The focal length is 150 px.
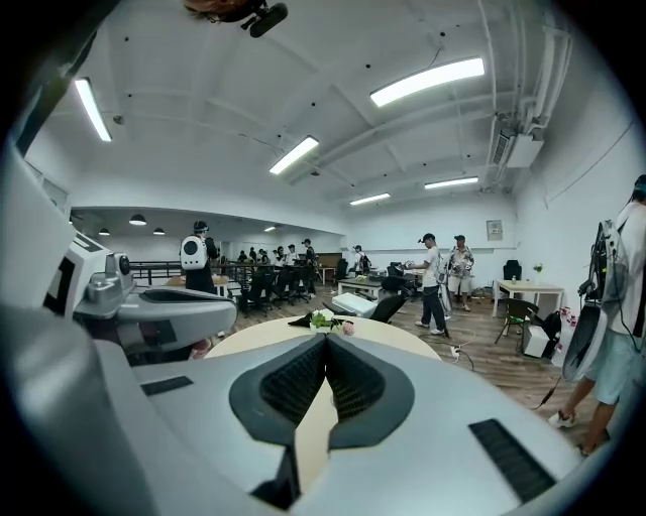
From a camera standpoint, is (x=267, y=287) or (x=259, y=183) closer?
(x=267, y=287)

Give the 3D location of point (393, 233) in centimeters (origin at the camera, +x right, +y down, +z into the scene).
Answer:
(227.8, -91.5, 489.1)

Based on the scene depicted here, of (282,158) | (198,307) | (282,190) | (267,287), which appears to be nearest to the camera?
(198,307)

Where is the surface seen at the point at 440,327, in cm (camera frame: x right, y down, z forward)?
(178.1, 104.1, 193.6)

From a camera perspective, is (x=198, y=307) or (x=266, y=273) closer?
(x=198, y=307)

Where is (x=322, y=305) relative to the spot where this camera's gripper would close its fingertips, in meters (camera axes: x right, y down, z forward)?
(-0.077, 1.060, 3.517)

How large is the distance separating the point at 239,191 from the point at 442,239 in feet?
18.29

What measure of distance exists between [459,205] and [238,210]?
19.177 ft

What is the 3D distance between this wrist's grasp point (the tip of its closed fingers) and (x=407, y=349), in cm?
71.0

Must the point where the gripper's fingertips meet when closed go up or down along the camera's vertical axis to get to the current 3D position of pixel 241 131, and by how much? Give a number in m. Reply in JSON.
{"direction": "up", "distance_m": 2.613}

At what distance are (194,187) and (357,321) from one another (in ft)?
12.37

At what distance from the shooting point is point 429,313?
218.9cm

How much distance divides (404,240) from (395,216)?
2.880 ft

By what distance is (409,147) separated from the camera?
2542mm

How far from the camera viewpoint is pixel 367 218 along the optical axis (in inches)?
215.01

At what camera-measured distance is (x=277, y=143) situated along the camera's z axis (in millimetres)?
2751

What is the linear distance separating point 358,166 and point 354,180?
2.292 feet

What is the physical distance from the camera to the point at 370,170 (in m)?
3.61

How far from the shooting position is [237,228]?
4.96 metres

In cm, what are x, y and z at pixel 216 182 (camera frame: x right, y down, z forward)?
(-239.1, -169.5, 271.1)

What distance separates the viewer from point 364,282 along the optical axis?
8.261 ft

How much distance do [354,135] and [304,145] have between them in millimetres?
1360

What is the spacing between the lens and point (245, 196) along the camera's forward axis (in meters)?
3.23

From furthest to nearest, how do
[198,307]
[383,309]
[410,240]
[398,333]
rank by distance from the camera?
[410,240], [383,309], [398,333], [198,307]

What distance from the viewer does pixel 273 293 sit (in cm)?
351.6

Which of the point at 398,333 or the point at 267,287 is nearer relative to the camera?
the point at 398,333

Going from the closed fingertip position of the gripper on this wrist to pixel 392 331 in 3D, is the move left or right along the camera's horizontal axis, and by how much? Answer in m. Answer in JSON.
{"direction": "right", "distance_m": 0.387}
